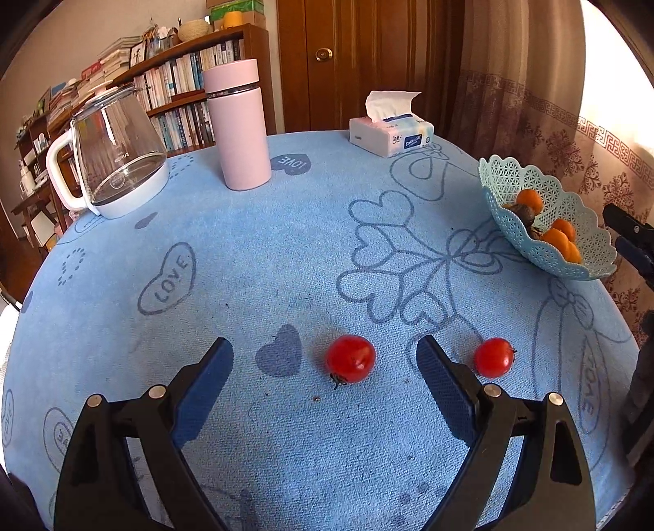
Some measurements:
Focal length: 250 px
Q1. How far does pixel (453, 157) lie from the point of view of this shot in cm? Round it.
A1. about 37 centimeters

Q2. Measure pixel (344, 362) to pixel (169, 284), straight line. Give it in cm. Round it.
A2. about 16 centimeters

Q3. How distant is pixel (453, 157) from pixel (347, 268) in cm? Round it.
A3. about 33 centimeters

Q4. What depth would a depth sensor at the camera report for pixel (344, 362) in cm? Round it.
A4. about 13 centimeters

